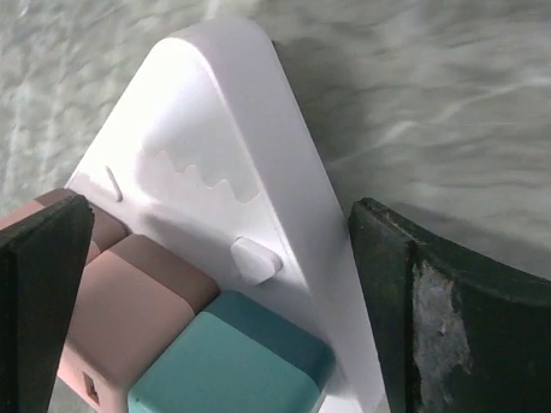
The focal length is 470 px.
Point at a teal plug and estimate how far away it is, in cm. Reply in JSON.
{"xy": [243, 376], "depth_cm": 12.7}
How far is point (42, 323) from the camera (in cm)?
11.5
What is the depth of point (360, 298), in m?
0.15
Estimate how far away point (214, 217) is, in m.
0.14
